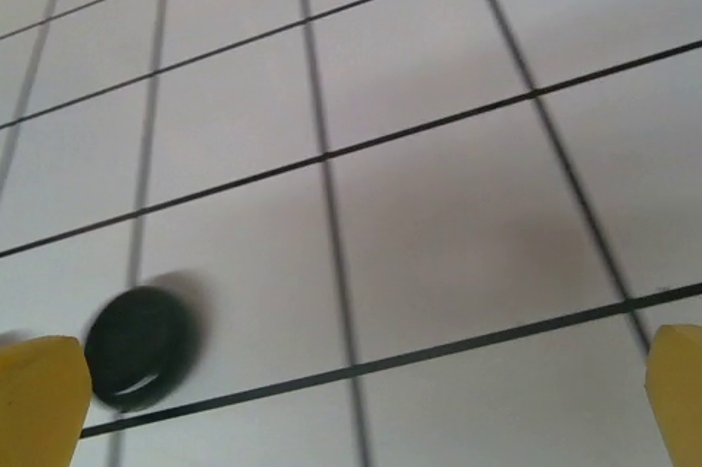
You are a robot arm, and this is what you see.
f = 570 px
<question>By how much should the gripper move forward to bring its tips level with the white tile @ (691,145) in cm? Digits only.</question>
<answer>13.1</answer>
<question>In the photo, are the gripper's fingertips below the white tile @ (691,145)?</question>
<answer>yes</answer>
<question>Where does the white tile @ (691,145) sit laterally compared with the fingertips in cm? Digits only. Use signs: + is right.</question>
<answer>13.0</answer>
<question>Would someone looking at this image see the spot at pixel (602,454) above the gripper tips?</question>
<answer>no</answer>
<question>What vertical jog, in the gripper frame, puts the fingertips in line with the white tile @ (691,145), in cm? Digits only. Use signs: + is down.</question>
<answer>2.4</answer>
